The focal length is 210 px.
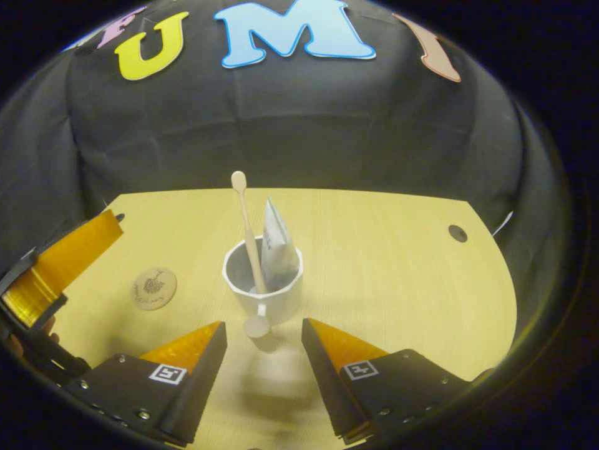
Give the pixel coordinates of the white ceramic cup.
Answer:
(264, 281)

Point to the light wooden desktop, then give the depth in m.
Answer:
(393, 281), 0.269 m

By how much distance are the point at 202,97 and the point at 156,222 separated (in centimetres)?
38.0

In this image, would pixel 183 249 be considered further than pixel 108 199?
No

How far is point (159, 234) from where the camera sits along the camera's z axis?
1.149 feet

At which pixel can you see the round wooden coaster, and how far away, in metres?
[154, 288], 0.243 metres

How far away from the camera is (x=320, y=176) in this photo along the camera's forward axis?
0.487m

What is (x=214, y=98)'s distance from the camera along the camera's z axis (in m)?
0.366

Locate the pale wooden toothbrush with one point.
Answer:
(248, 231)

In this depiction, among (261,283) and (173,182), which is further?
(173,182)

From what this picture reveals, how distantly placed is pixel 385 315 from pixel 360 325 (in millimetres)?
38

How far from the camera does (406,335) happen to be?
19.7cm

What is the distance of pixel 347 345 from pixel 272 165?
0.467 m

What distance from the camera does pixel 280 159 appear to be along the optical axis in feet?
1.531

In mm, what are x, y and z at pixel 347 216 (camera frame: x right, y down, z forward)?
(96, -19, 394)

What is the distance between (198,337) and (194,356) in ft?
0.082

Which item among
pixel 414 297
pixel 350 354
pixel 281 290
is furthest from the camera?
pixel 414 297

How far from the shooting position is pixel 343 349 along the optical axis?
94mm

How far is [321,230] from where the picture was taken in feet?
1.196

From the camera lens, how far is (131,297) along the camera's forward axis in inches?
8.74

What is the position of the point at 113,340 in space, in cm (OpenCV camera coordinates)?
(-27.3, 20.6, 15.1)
